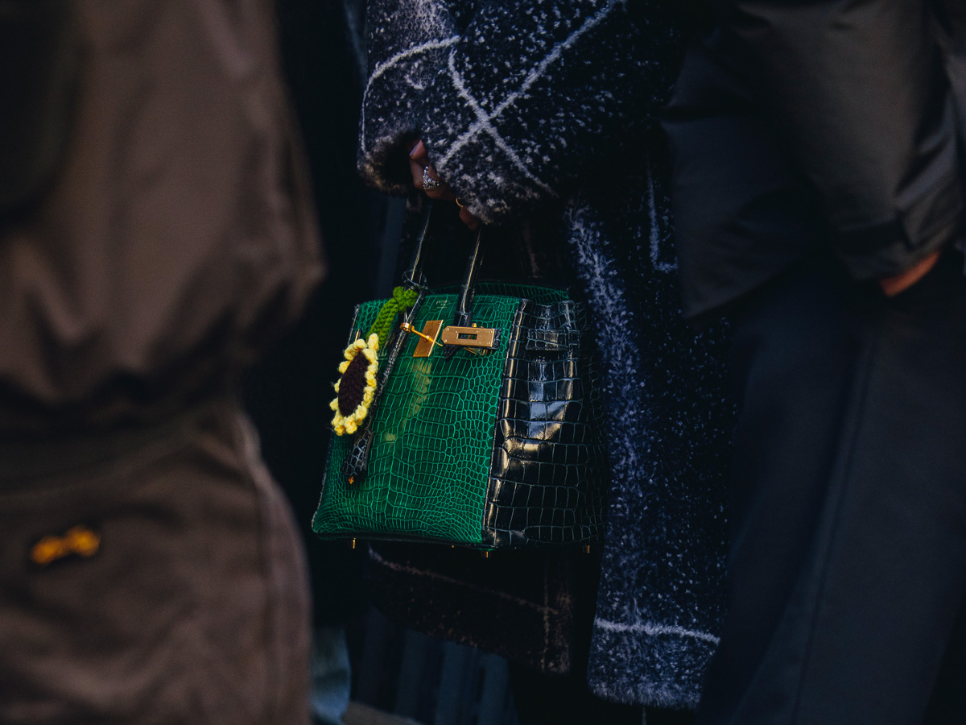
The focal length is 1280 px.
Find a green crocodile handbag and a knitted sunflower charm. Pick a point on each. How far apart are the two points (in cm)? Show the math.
Green crocodile handbag: at (465, 420), depth ≈ 101.7 cm
Knitted sunflower charm: at (365, 366), depth ≈ 107.8 cm
Difference across the image ≈ 9.5 cm
Depth difference = 107.8 − 101.7 = 6.1 cm
Total distance = √(difference across the image² + depth difference²) = √(9.5² + 6.1²) = 11.3 cm
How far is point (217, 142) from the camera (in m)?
0.606
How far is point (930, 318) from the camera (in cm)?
82.3
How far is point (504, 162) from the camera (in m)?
0.996
